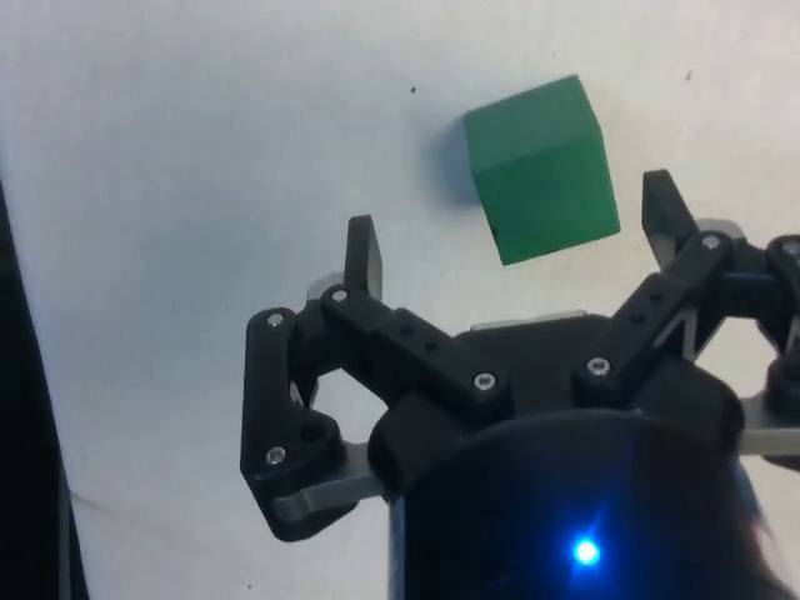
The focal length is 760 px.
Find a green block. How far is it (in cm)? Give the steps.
Position in the image: (543, 169)
Opposite edges: (517, 95), (568, 247)
Size in the image = √((568 - 517)² + (247 - 95)²) = 160 px
Real size ≈ 6.5 cm
Depth = focal length · real size / size in the image = 760 · 6.5 / 160 = 30.9 cm
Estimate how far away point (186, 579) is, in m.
0.561
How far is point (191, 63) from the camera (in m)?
0.312
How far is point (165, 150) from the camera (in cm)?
33.8
